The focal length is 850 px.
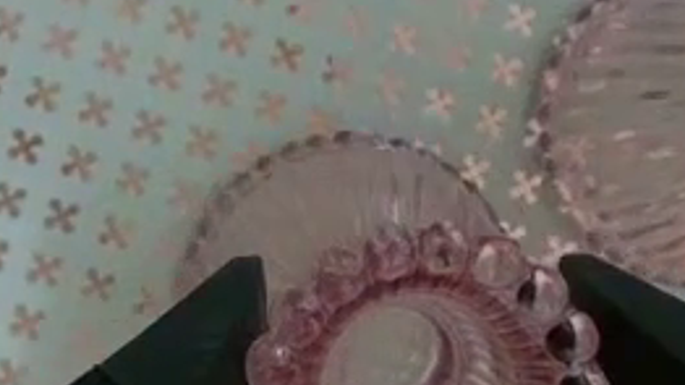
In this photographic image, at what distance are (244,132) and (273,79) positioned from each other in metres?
0.013

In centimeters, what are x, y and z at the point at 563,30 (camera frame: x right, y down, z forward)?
(4.8, -3.5, 18.4)

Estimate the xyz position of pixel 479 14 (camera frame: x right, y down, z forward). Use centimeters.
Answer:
(3.0, -3.9, 18.3)

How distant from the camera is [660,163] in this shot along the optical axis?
154mm

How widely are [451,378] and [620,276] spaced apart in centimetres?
2.3

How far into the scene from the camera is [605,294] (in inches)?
3.62

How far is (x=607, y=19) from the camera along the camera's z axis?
16.9cm

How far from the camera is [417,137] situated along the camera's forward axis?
18.4cm

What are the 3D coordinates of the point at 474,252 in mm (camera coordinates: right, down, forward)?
(15, 7, 96)

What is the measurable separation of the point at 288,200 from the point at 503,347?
0.082 metres

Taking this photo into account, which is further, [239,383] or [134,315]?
[134,315]

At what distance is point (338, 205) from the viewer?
0.568 ft

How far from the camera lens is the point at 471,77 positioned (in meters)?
0.184

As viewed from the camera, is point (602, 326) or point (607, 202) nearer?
point (602, 326)

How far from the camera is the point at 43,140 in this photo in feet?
0.580

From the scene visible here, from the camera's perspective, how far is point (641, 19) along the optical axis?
161 millimetres

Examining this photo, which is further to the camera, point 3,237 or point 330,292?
point 3,237

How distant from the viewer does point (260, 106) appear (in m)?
0.180

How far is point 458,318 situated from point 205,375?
3.6 centimetres
